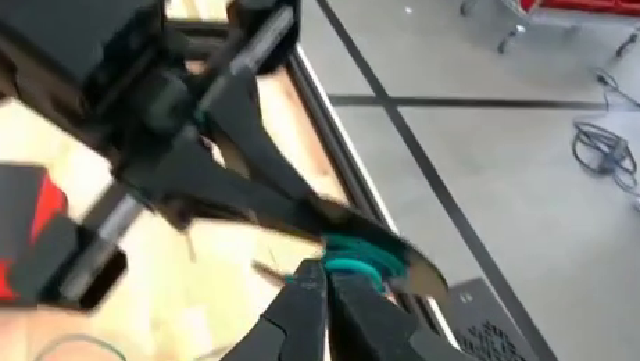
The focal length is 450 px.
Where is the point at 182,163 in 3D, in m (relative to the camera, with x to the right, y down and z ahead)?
(-0.055, -0.007, 0.176)

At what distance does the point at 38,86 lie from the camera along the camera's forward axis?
17.1 centimetres

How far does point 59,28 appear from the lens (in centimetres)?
14.6

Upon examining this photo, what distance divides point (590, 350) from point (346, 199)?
1.37m

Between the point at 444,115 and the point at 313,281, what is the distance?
83.96 inches

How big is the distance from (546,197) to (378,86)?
861mm

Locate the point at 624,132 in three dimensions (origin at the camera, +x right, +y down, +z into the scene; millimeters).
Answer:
(1627, -252, 2552)

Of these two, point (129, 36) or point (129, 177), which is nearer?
point (129, 36)

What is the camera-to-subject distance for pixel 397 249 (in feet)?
0.55

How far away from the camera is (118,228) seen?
7.34 inches

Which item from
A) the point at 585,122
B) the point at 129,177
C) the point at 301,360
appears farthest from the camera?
the point at 585,122

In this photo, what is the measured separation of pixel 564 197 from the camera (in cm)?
198.2

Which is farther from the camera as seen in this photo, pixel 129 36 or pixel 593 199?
pixel 593 199

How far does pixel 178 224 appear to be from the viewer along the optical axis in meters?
0.20

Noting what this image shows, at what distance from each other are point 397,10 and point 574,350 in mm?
2051

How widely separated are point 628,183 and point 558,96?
0.64m

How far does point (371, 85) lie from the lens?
211.1 cm

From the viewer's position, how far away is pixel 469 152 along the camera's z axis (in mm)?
1998

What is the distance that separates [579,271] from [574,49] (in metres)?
2.03

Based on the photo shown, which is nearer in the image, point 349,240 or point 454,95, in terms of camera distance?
point 349,240

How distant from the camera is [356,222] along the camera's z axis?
6.85 inches

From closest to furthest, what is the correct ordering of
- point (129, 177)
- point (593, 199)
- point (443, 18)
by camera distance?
point (129, 177), point (593, 199), point (443, 18)

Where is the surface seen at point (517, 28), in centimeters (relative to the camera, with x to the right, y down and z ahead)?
(115.2, -89.0, 278.2)
